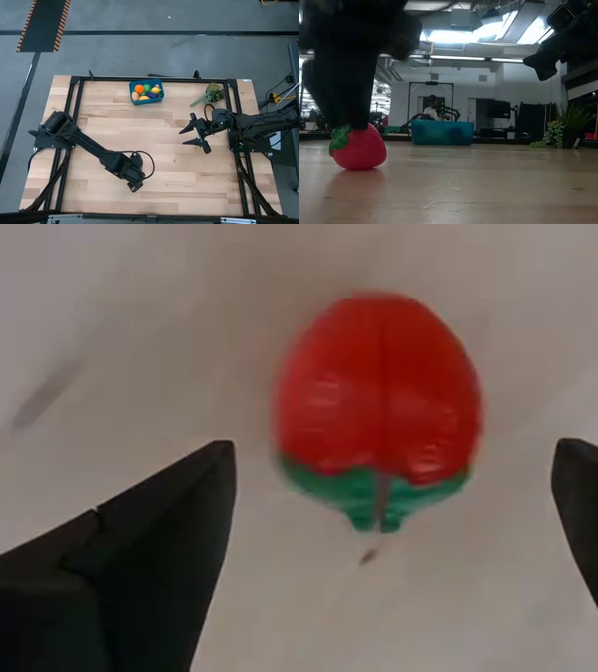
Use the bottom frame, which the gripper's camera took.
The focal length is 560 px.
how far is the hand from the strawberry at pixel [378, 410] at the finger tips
roughly 17mm
